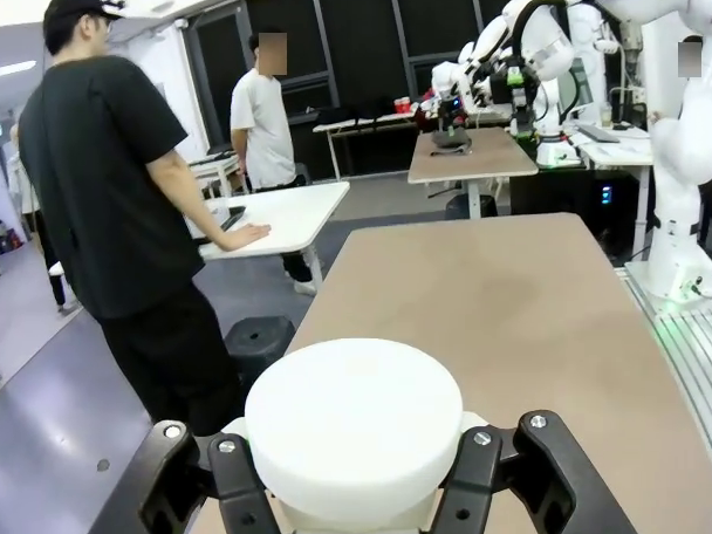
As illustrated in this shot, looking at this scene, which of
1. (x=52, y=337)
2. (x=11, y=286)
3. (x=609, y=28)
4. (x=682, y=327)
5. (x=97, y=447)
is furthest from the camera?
(x=11, y=286)

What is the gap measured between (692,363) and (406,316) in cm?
57.4

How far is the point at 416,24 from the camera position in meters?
4.337

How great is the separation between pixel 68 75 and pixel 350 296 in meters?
0.874

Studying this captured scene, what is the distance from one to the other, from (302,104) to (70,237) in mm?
4627

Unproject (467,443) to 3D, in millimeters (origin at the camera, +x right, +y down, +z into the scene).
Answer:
(28, 44, 97)

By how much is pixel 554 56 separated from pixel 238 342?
1.398m

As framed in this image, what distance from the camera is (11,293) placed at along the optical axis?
3827mm

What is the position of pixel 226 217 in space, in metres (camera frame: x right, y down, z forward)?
(-0.448, -0.173, 1.415)

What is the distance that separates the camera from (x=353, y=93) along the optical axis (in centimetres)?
491.3

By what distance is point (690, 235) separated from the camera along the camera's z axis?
71.2 cm

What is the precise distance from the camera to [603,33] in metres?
2.167

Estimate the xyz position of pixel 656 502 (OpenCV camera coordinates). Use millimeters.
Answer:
(310, 243, 307)

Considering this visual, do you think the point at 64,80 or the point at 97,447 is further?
the point at 97,447

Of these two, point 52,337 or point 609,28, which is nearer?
point 609,28

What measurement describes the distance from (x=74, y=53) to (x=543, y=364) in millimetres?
1269

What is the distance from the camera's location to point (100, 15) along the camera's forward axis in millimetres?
873

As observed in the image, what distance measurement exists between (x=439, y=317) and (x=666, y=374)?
0.378m

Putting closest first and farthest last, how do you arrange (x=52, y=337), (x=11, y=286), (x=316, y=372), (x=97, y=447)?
(x=316, y=372) → (x=97, y=447) → (x=52, y=337) → (x=11, y=286)

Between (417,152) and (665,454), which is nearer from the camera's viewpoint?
(665,454)

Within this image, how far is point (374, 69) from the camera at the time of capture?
472.0 centimetres

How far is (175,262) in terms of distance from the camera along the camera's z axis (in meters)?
1.073

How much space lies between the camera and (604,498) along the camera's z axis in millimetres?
72
